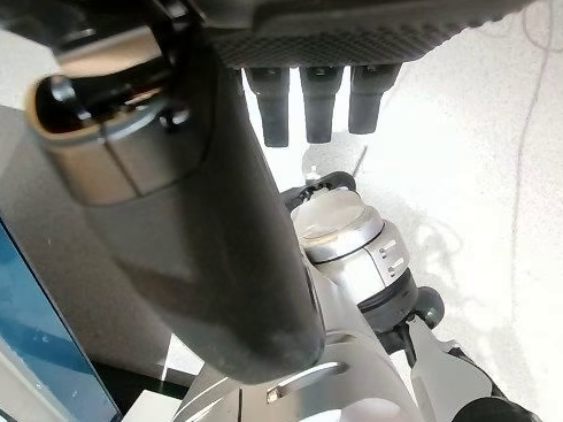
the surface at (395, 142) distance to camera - 24.8 inches
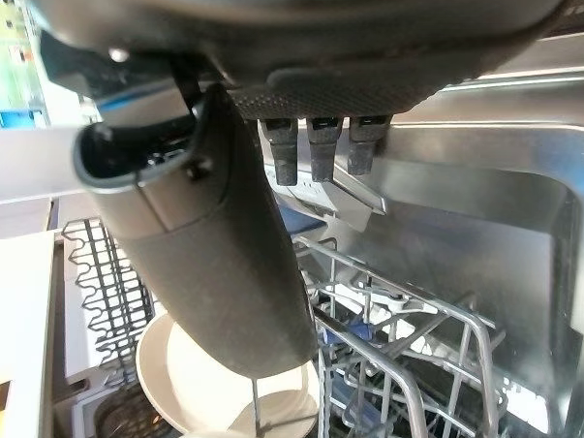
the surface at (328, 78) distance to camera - 2.3 inches
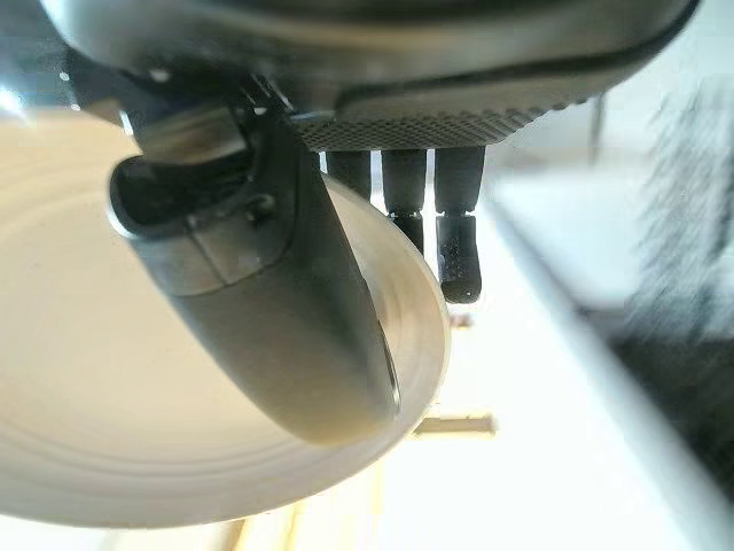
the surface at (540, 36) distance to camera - 1.7 inches
